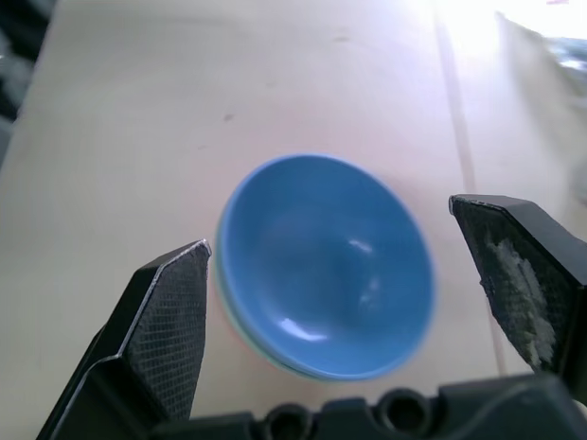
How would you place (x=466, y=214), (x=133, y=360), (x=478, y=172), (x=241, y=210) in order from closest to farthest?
(x=133, y=360)
(x=466, y=214)
(x=241, y=210)
(x=478, y=172)

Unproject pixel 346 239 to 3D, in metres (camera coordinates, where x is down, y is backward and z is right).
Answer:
(0.014, -0.260, 0.036)

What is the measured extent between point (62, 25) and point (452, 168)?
1.217 ft

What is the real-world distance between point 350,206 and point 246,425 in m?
0.206

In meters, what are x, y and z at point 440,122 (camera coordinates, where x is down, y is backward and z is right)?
(-0.103, -0.395, 0.156)

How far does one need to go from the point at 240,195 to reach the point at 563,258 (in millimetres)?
163

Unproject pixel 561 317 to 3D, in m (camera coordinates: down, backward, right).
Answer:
(0.017, -0.063, 0.046)

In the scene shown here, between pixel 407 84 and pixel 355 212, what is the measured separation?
0.219 metres

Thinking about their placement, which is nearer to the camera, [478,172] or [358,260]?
[358,260]

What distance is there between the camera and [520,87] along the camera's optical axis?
426mm

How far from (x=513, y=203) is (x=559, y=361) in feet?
0.107

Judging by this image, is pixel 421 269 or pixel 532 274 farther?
pixel 421 269

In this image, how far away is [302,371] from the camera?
176 millimetres

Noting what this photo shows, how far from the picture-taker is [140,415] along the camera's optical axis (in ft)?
0.211

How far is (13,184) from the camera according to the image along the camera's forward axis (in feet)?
0.790

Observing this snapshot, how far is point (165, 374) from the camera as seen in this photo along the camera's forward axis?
69 millimetres

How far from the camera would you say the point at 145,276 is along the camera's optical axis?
0.076 m

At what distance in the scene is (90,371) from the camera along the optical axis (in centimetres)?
5.8

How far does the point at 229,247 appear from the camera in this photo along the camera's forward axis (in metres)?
0.208

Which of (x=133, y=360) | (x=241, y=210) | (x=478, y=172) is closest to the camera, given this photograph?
(x=133, y=360)

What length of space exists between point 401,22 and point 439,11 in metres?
0.066

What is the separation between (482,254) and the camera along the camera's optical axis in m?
0.089

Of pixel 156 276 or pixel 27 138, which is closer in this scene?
pixel 156 276
